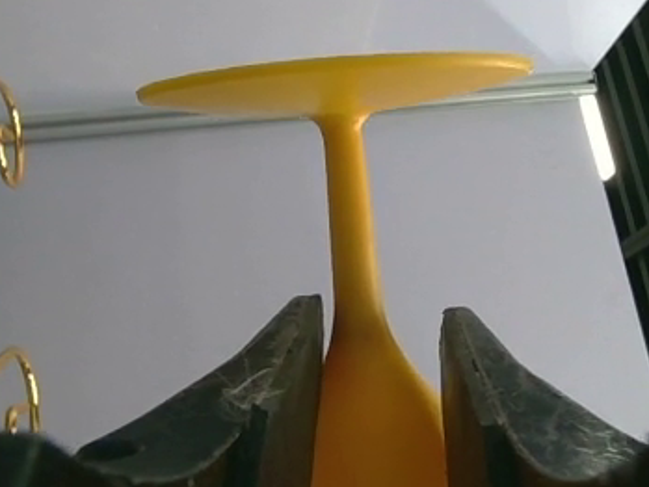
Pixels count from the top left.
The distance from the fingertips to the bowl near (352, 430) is 2.6cm.
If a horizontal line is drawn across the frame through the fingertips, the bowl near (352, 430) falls below it.
